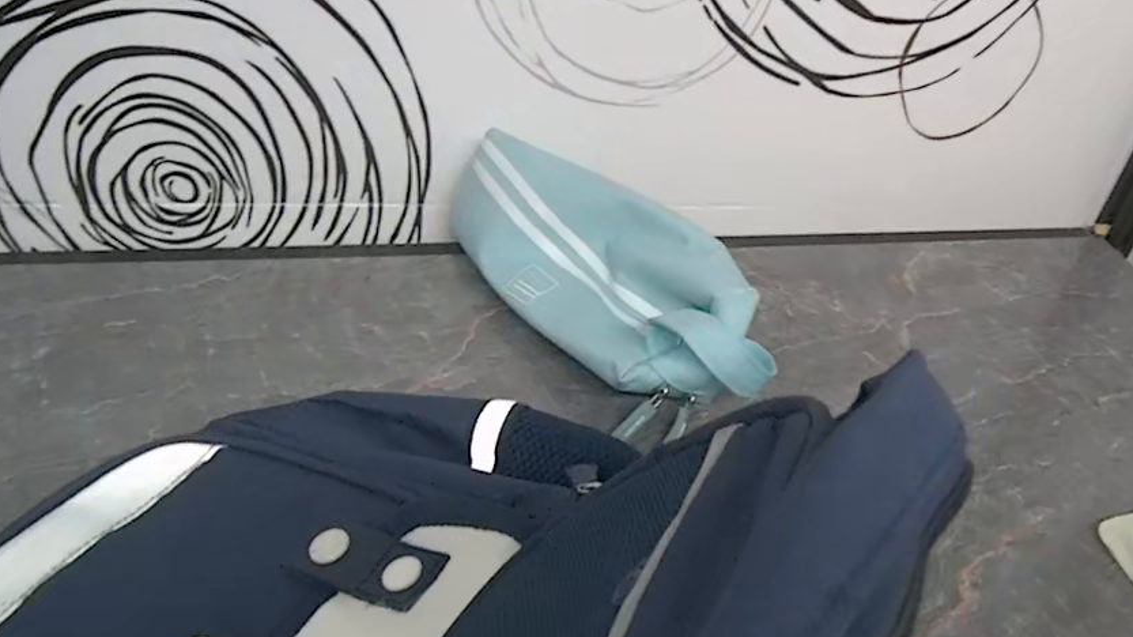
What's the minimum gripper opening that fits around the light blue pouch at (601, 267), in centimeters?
Something like 9.9 cm.
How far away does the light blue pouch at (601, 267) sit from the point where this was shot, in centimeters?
I'd estimate 54.0 cm.
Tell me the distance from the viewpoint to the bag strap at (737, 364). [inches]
Close to 19.2 in.
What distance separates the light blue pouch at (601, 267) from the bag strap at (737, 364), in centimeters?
10.7 cm
